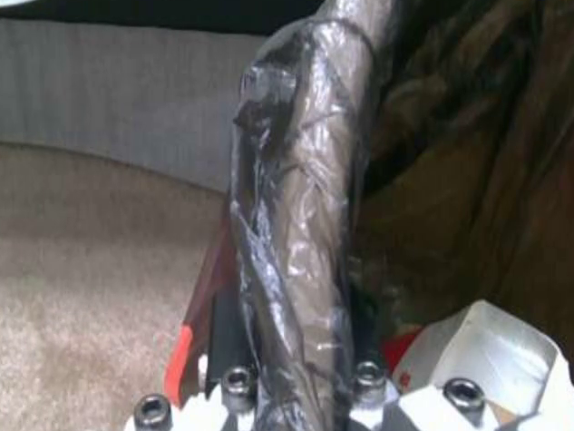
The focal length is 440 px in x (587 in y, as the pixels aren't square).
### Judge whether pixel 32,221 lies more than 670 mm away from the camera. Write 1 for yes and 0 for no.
0

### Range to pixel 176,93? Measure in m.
Maybe 0.50 m.

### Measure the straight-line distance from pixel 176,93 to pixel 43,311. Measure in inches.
Just about 9 in.

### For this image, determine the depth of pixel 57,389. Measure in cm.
I'd estimate 40 cm.

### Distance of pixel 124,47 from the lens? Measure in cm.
I'd say 48 cm.

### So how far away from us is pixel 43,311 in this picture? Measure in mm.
The camera is 442 mm from pixel 43,311.

